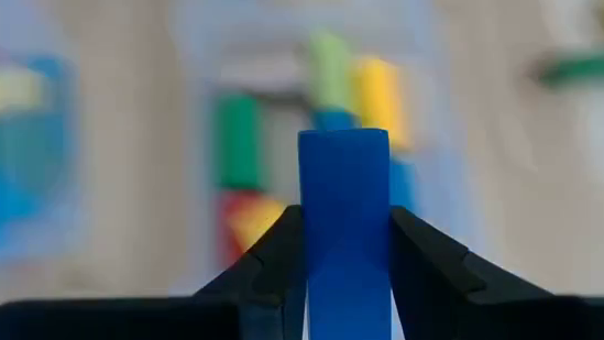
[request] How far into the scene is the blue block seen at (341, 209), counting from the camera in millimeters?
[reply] 95
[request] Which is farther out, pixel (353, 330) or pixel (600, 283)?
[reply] pixel (600, 283)
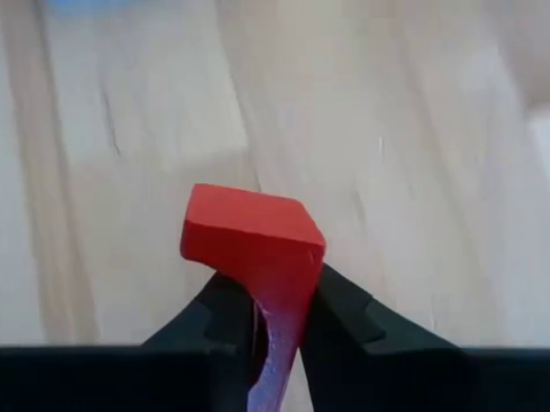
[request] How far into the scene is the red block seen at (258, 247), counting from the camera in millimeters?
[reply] 78
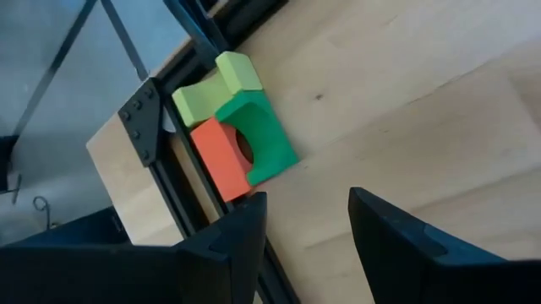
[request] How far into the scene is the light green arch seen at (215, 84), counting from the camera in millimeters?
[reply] 217
